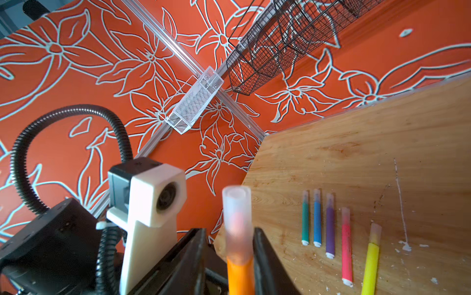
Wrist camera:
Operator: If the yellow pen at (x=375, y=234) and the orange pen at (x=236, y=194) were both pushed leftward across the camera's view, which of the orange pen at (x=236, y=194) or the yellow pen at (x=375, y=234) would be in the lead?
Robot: the orange pen
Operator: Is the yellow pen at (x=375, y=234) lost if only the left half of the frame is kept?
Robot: yes
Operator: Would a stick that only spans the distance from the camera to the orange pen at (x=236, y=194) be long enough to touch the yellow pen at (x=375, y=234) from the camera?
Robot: no
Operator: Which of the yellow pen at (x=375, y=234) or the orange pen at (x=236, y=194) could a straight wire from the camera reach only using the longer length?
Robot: the yellow pen
